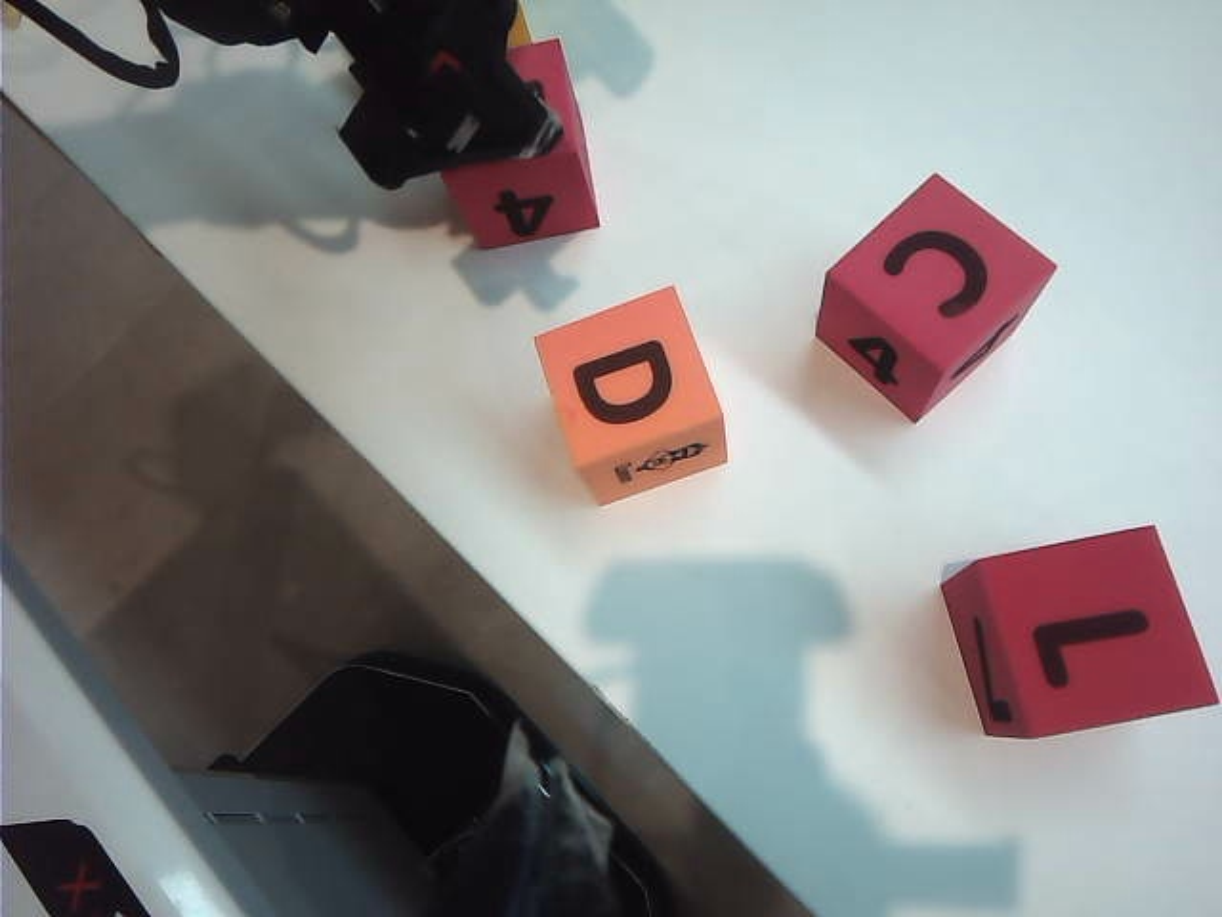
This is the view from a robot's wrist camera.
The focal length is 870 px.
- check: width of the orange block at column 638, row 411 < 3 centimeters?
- no
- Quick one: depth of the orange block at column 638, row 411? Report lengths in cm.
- 27.9 centimeters
